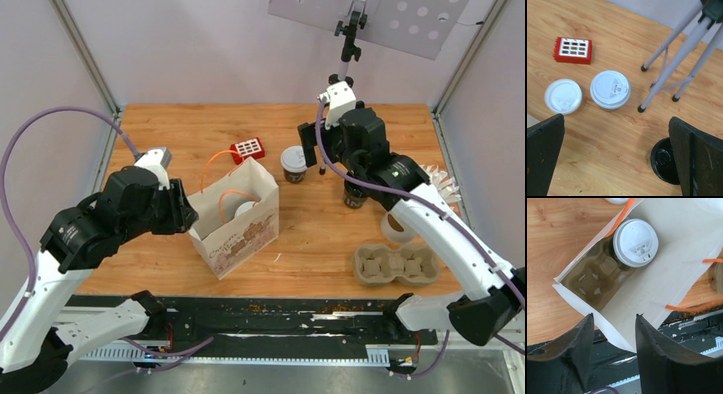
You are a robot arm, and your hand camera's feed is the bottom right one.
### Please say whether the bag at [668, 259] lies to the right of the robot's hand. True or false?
True.

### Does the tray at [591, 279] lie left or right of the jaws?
It's left for the tray at [591, 279].

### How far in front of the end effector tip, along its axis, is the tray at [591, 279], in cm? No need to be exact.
About 21 centimetres along the axis.

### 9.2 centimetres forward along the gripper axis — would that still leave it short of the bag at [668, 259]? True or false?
True.

